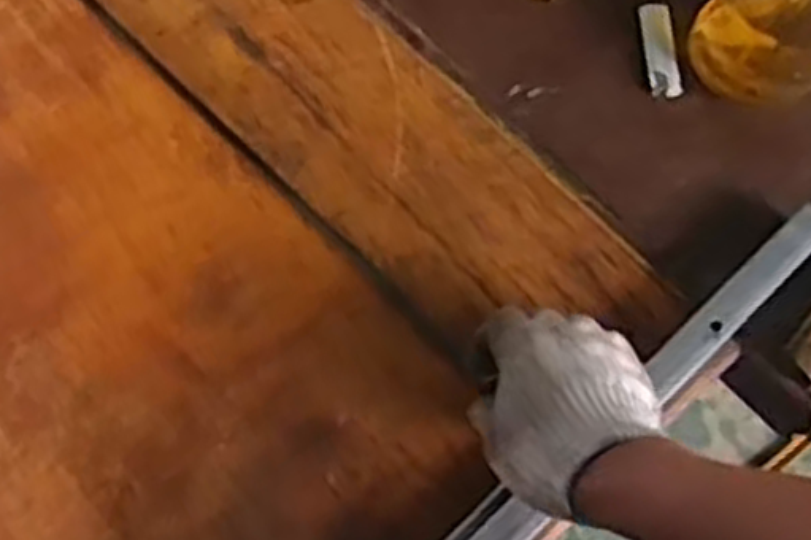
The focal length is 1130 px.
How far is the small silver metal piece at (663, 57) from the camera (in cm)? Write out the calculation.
Edge pixels: (651, 2), (668, 101)
Physical size ≈ 7.5 cm
Size in pixels = sqrt((668 - 651)^2 + (101 - 2)^2) = 100 px
Depth = focal length * physical size / size in pixels = 1130 * 7.5 / 100 = 84.8 cm
